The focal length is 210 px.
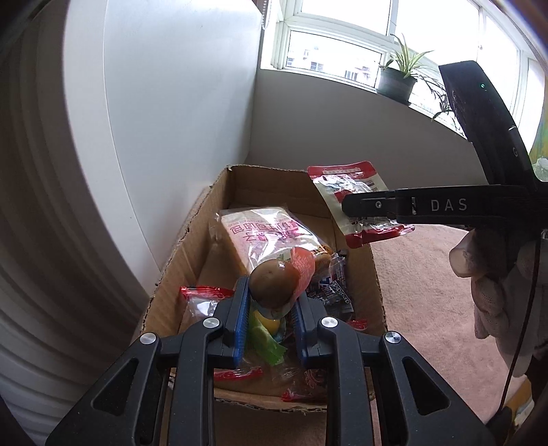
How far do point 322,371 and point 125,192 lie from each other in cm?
20.3

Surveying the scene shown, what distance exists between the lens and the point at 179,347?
66 millimetres

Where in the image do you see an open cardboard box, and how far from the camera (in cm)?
(192, 261), 19.3 cm

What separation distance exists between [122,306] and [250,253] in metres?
0.239

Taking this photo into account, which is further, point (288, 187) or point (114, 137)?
point (288, 187)

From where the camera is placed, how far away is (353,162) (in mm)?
734

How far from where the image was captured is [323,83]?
0.558 m

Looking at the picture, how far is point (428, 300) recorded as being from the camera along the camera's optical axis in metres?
0.215

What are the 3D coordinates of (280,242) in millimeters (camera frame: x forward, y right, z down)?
(192, 10, 13)

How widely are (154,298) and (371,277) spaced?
0.177 m

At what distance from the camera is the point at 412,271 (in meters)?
0.254

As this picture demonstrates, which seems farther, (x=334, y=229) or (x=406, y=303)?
(x=334, y=229)

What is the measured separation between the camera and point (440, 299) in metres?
0.216

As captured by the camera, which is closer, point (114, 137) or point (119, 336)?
point (114, 137)

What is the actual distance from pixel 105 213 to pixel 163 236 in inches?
4.45

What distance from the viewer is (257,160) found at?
0.778m

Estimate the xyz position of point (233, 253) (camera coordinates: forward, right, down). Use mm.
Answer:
(183, -32, 22)

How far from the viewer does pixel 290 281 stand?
4.18 inches
